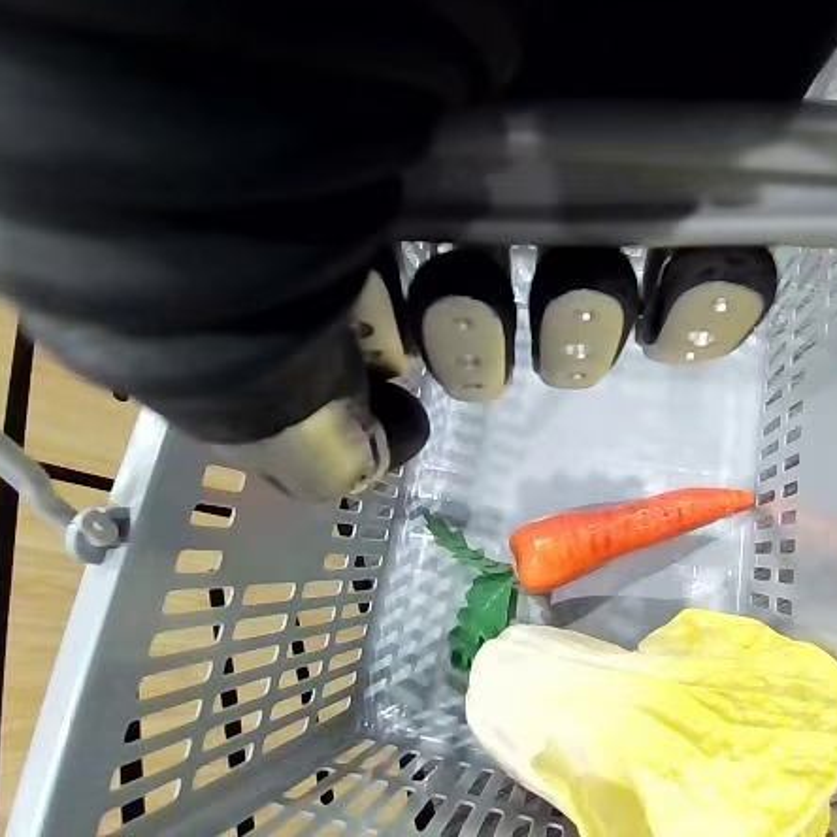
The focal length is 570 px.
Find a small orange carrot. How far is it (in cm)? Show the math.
Location: (566, 545)
Opposite edges: (516, 566), (710, 488)
Span in pixels = sqrt((710 - 516)^2 + (566 - 488)^2) = 209 px
True span ≈ 11.8 cm
Depth = focal length * true span / span in pixels = 570 * 11.8 / 209 = 32.2 cm
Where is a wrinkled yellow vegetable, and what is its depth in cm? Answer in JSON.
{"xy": [668, 771], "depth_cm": 20.4}
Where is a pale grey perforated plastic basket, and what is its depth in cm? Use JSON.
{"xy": [253, 685], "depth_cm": 25.3}
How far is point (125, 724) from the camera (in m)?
0.186
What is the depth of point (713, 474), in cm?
33.3
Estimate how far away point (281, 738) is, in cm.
28.2
